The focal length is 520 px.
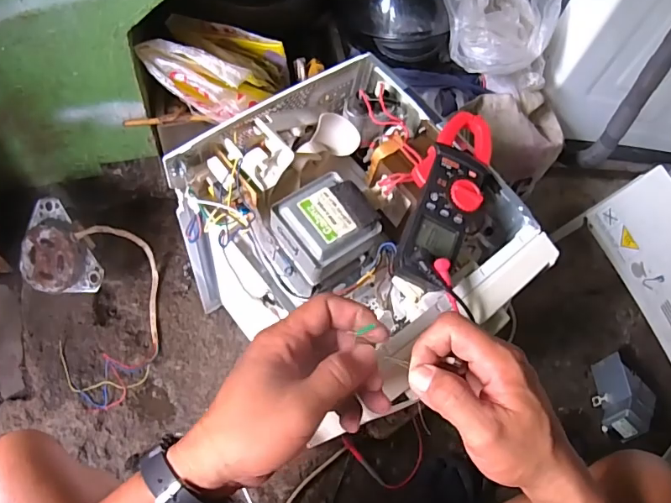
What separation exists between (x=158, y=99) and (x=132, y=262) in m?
0.295

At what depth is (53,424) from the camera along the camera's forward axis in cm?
72.9

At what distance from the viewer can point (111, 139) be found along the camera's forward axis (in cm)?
73.4

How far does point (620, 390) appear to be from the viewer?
824mm

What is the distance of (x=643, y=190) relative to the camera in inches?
30.98

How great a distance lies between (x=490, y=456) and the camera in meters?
0.275

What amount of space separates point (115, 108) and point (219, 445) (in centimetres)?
57.4

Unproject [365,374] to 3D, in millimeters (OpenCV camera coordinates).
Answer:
(18, 74, 308)

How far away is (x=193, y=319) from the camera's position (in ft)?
2.761

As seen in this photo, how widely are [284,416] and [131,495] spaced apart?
0.371ft

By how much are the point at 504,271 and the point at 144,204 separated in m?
0.676

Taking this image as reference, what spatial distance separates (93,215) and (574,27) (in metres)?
0.889

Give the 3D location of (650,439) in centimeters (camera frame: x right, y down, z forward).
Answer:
(65.1, 35.8, 86.2)

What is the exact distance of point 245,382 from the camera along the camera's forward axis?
11.21 inches

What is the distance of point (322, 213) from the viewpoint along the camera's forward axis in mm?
436

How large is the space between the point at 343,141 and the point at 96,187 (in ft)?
1.777

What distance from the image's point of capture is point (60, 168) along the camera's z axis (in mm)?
773

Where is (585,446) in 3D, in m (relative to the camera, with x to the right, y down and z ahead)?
(0.486, 0.356, 0.856)
